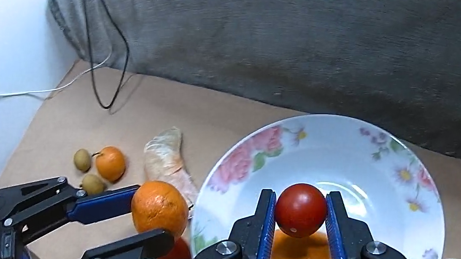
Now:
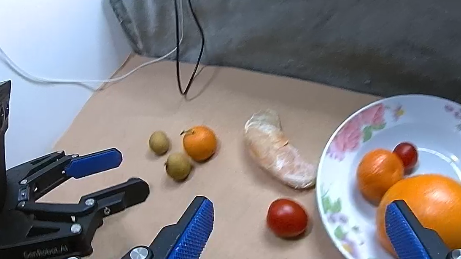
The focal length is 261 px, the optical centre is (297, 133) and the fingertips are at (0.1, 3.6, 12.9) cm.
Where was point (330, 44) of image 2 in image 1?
[230, 55]
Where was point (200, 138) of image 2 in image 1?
[108, 160]
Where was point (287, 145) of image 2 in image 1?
[179, 170]
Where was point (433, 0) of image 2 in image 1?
out of view
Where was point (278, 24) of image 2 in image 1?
[179, 34]
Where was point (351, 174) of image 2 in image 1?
[234, 210]
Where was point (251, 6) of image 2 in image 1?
[155, 16]
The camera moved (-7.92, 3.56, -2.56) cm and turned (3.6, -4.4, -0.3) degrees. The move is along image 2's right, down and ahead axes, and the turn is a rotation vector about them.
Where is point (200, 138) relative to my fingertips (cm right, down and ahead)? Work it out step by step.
In image 1: (108, 160)
Lens distortion: too large to triangulate
Depth by eye ≈ 24.8 cm
Right of the camera ≈ -9.7 cm
Down from the camera ≈ 0.6 cm
From the fingertips = (right, down, depth) − fingertips = (-9.7, 0.6, 24.8) − (0.1, 3.6, 12.9) = (-9.8, -3.0, 11.9) cm
Is that point where the fingertips would close? no
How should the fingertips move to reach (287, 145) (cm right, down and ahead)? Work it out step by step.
In image 1: (179, 170)
Lens distortion: too large to triangulate
Depth by eye ≈ 24.4 cm
Right of the camera = (x − centre x) × depth / focal length = (287 − 297) × 24.4 / 261 = -0.9 cm
Down from the camera = (y − centre y) × depth / focal length = (145 − 133) × 24.4 / 261 = 1.1 cm
From the fingertips = (right, down, depth) − fingertips = (-0.9, 1.1, 24.4) − (0.1, 3.6, 12.9) = (-1.0, -2.5, 11.5) cm
Is that point where the fingertips would close? no
